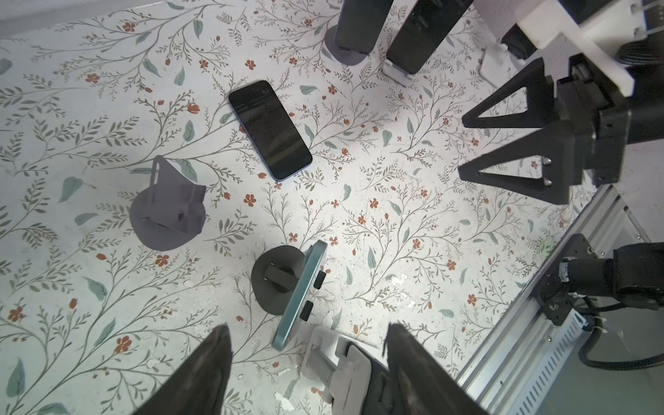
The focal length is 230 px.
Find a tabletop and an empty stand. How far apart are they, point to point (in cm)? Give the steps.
Tabletop: pixel (395, 223), depth ≈ 38.6 cm
Empty stand: pixel (166, 208), depth ≈ 22.7 cm
Difference in the image plane ≈ 28.1 cm
Depth difference = 38.6 − 22.7 = 15.9 cm
Distance = √(difference in the image plane² + depth difference²) = √(28.1² + 15.9²) = 32.3 cm
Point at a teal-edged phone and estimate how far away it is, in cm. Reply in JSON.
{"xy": [300, 288], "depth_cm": 14.8}
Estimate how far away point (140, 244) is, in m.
0.285
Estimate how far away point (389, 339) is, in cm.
9.4
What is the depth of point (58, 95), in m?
0.297
